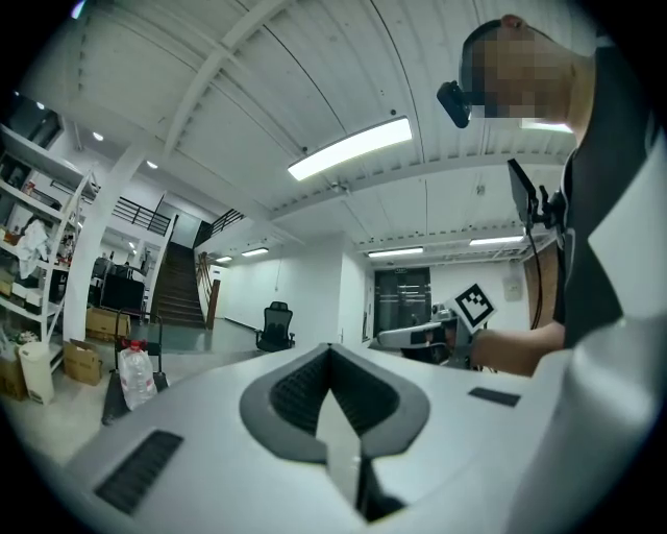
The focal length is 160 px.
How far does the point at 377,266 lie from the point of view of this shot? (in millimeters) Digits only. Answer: 5078
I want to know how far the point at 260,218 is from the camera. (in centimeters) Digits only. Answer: 270.0
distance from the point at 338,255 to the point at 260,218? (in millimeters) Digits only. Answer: 1746
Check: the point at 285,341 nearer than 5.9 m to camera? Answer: yes
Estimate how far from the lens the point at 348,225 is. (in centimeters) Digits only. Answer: 322.3
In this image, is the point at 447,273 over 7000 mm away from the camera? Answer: no
